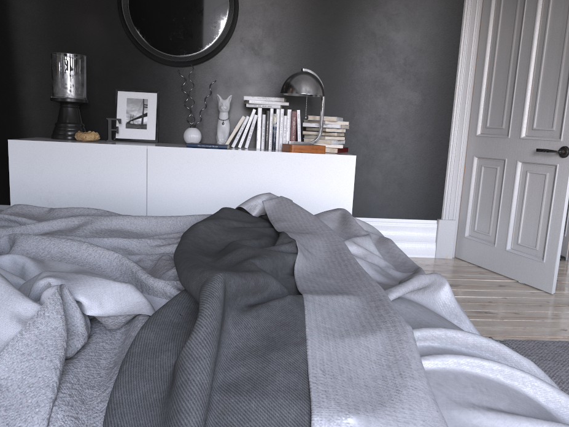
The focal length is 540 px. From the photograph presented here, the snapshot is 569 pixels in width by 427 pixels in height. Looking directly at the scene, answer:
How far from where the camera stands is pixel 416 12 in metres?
4.42

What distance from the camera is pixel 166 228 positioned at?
6.56ft

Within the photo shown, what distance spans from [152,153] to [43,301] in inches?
114

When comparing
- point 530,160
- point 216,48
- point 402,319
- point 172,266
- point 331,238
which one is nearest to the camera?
point 402,319

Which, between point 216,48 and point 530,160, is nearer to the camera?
point 530,160

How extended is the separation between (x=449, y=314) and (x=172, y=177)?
2649 millimetres

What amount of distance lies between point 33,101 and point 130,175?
3.90ft

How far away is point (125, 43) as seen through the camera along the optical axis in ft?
14.0

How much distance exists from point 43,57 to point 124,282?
365cm

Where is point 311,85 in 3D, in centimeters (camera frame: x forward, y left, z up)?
(377, -19, 88)

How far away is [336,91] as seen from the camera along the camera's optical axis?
4469 mm

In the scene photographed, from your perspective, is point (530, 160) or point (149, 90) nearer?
point (530, 160)

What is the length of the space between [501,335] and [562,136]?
5.13ft

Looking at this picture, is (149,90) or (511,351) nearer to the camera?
(511,351)

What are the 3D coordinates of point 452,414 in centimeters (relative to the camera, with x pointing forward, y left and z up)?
(87, -27, -32)

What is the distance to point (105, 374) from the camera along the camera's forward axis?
3.09 ft

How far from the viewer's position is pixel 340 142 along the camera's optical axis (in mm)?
4262

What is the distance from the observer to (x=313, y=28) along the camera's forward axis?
4370mm

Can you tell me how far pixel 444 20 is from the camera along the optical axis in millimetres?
4456

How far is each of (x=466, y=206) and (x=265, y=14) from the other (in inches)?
90.5

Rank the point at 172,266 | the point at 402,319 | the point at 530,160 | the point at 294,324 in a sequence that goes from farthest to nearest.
the point at 530,160 > the point at 172,266 > the point at 402,319 > the point at 294,324

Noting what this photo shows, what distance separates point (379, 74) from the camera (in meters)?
4.48

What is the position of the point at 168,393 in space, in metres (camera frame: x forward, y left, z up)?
(0.81, 0.17, -0.27)
